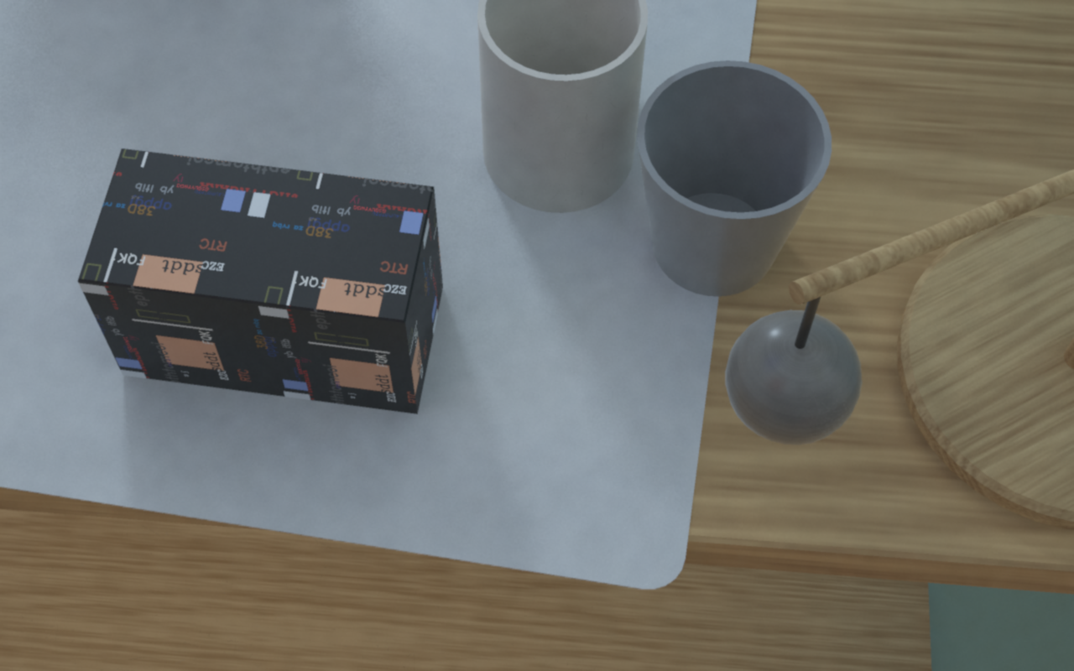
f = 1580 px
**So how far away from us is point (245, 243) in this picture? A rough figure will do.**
Point (245, 243) sits about 0.62 m away.

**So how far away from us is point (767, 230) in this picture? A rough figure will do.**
Point (767, 230) sits about 0.64 m away.

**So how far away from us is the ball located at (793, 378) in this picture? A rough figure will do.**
The ball located at (793, 378) sits about 0.48 m away.

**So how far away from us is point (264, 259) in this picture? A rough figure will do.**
Point (264, 259) sits about 0.61 m away.

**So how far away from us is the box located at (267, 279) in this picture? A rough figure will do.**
The box located at (267, 279) sits about 0.61 m away.

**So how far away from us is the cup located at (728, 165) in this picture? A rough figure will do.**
The cup located at (728, 165) sits about 0.71 m away.

